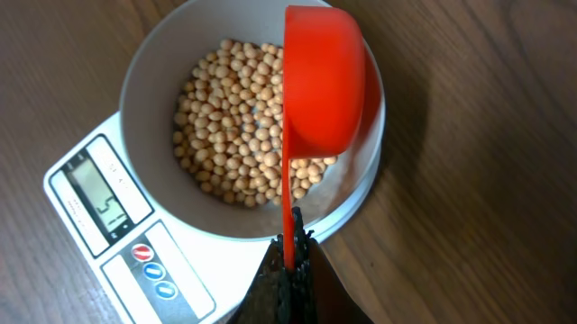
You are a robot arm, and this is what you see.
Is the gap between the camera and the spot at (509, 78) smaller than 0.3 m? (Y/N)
Y
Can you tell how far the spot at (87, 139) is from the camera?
0.201 m
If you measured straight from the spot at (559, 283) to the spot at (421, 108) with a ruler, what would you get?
0.145 m
